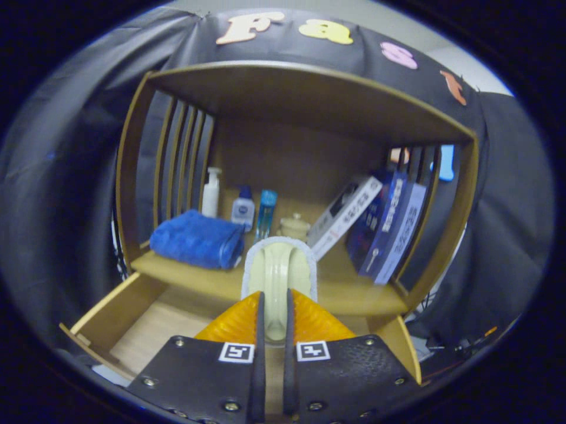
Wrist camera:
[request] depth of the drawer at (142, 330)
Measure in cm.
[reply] 22.4 cm
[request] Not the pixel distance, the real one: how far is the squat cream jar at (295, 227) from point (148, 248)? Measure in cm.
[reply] 34.7 cm
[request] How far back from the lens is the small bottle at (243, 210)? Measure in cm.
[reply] 51.1 cm
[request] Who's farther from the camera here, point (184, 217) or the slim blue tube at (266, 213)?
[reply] the slim blue tube at (266, 213)
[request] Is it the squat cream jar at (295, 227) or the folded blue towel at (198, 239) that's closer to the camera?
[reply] the folded blue towel
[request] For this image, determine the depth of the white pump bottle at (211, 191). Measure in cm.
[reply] 48.6 cm
